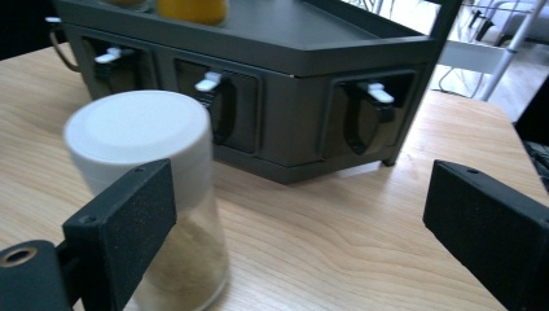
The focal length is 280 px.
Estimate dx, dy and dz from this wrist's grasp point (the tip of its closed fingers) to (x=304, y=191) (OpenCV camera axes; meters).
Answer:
(0.020, 0.027, 0.156)

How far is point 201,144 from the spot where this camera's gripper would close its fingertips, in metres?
0.039

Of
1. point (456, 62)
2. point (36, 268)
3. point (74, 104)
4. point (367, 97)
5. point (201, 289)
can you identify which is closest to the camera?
point (36, 268)

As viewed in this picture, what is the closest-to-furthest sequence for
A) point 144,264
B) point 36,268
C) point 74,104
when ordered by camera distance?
point 36,268
point 144,264
point 74,104

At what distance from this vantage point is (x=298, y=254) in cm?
21.3

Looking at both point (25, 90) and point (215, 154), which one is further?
point (25, 90)

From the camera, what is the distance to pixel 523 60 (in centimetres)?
283.3

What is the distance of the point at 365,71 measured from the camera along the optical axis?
212 millimetres

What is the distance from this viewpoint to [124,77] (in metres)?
0.254

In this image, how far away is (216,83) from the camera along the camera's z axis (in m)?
0.215

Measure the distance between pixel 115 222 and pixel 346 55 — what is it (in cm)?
18.0

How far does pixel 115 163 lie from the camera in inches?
3.74

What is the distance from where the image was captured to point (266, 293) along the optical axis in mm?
188

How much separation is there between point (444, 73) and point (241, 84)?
2503mm

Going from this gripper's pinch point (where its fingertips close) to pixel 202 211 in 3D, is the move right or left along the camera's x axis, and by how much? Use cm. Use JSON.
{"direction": "left", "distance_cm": 4.3}

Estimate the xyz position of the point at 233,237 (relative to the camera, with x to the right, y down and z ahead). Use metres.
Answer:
(-0.032, 0.065, 0.222)

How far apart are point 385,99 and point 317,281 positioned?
0.462 ft

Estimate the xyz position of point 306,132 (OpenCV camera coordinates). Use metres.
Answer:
(0.026, -0.019, 0.231)

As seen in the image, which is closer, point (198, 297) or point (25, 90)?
point (198, 297)

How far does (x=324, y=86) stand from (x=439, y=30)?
4.08 inches

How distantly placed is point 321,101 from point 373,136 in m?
0.051

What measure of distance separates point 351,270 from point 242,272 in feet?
0.258

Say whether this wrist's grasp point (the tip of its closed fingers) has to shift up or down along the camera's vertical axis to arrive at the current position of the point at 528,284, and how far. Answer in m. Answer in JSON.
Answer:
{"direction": "down", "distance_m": 0.022}

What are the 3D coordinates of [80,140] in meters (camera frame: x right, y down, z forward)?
(-0.069, -0.005, 0.100)

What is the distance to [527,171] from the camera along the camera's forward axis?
309 mm

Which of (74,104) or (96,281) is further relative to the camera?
(74,104)

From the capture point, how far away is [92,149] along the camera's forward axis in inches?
3.84
